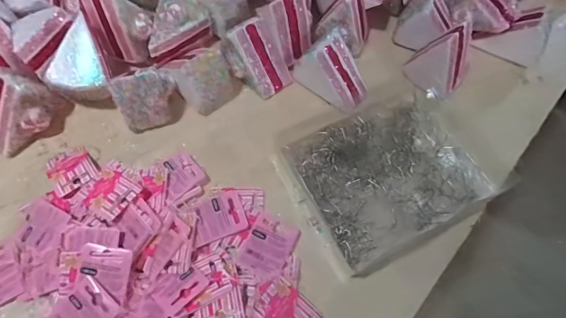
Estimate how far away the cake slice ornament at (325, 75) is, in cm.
46.7
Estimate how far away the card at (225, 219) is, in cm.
39.8
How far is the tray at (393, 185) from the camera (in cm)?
45.0
